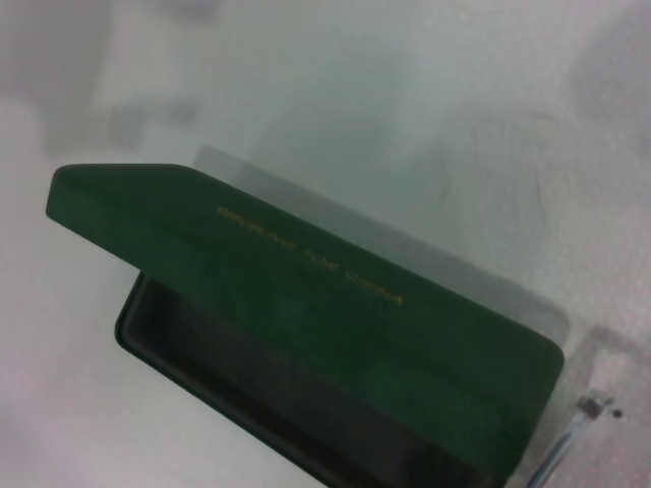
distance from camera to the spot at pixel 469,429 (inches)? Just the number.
6.0
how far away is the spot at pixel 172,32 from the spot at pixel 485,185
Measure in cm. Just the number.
15.5
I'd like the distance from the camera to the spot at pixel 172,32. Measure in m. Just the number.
0.274
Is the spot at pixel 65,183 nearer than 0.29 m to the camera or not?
Yes
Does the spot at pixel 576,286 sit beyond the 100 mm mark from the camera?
Yes
